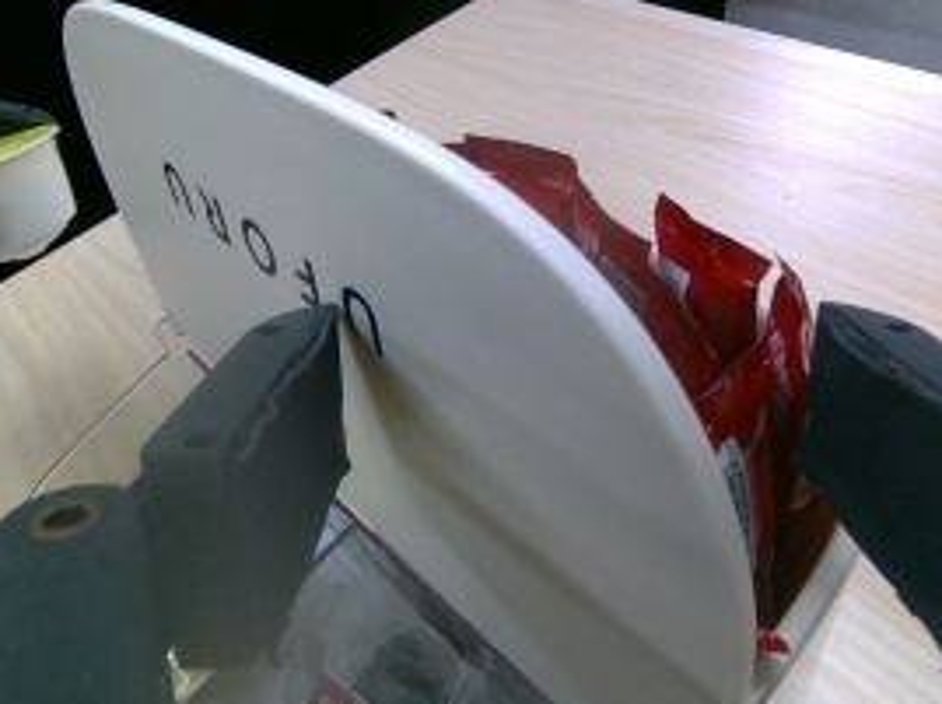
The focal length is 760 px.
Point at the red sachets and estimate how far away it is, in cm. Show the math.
Pixel: (716, 323)
Endpoints: (677, 292), (741, 244)
Span in the image = √((741 - 677)² + (292 - 244)²) = 80 px
True span ≈ 1.5 cm
Depth = focal length × true span / span in the image = 760 × 1.5 / 80 = 14.2 cm
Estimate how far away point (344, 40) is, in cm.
92.0
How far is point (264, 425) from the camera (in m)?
0.071
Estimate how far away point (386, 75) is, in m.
0.551
